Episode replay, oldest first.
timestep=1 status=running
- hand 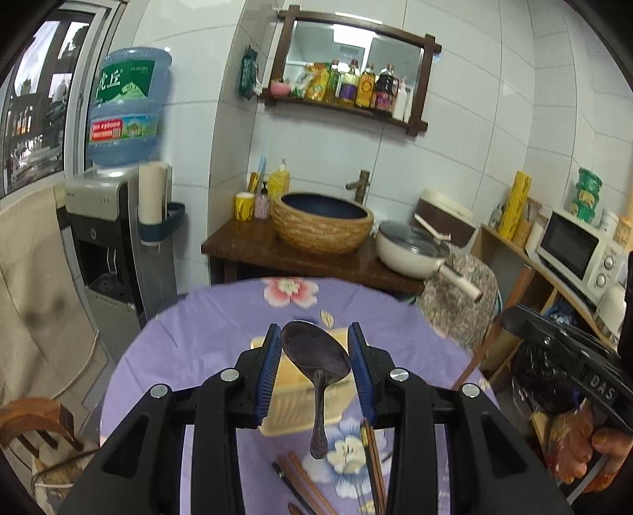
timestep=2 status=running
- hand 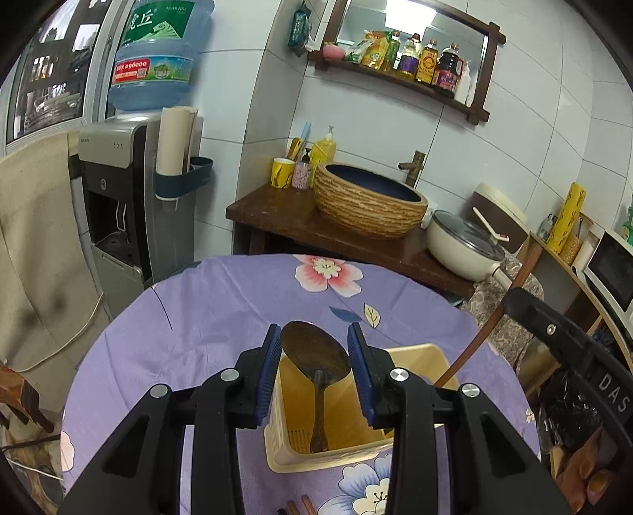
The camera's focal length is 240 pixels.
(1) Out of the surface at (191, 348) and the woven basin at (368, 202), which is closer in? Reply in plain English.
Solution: Closer: the surface at (191, 348)
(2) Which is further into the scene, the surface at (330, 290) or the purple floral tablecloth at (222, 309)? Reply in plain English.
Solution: The surface at (330, 290) is the more distant one.
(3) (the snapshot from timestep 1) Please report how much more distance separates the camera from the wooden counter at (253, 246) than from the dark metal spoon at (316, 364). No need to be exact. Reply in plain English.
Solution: Looks like 70 cm.
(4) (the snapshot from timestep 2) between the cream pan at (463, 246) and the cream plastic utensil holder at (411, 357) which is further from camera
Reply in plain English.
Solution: The cream pan is deeper.
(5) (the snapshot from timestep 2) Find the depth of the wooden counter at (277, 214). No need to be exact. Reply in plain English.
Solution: It's about 69 cm away.
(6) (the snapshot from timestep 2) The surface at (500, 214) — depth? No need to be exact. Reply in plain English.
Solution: The camera is 68 cm from the surface at (500, 214).
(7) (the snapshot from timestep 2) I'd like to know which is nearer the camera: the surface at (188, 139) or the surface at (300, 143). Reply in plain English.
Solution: The surface at (188, 139), by the look of it.
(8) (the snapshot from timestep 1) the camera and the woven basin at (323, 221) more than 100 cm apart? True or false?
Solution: False.
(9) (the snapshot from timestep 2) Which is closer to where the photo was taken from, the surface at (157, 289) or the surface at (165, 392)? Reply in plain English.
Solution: That's the surface at (165, 392).
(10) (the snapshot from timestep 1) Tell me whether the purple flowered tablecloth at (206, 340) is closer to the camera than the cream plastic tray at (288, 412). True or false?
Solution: False.
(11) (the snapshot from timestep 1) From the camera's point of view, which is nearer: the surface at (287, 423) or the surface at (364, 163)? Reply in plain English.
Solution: The surface at (287, 423) is in front.
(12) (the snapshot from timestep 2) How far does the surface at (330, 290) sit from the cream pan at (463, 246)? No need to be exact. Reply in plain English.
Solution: Just about 41 cm.
